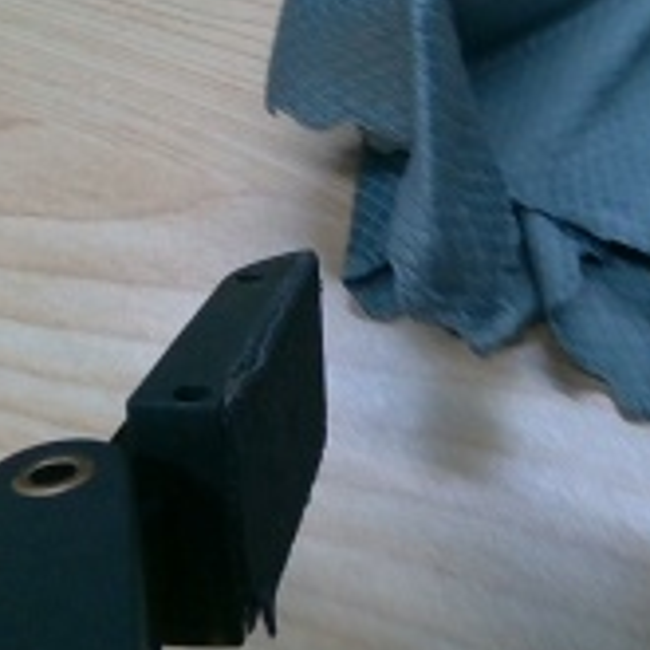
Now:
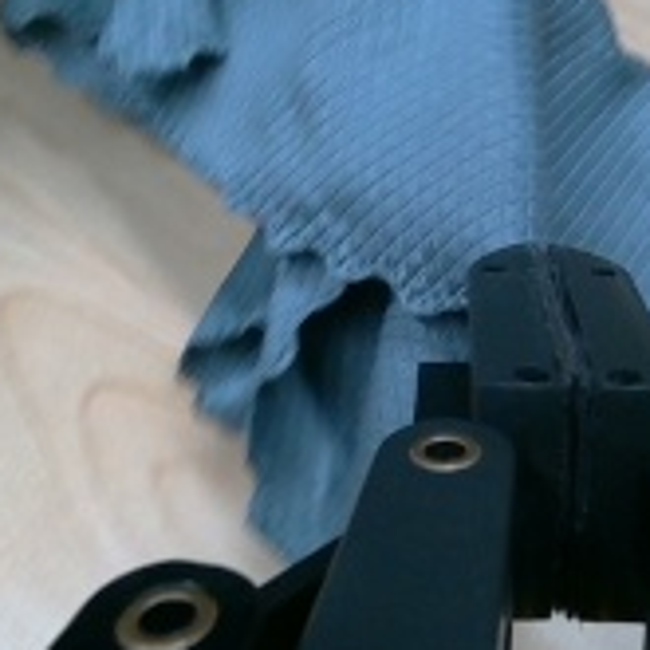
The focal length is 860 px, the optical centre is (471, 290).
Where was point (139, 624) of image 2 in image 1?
on the gripper
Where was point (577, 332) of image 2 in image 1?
on the gripper
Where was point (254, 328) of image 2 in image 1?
on the gripper
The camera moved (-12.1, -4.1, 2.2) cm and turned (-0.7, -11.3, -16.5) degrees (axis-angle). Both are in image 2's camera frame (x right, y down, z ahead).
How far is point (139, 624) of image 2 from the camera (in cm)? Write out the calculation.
Match in image 1: it moves with the camera, so can't triangulate
Depth ≈ 5.7 cm
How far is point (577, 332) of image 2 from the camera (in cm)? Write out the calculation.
Match in image 1: it moves with the camera, so can't triangulate
Depth ≈ 9.0 cm
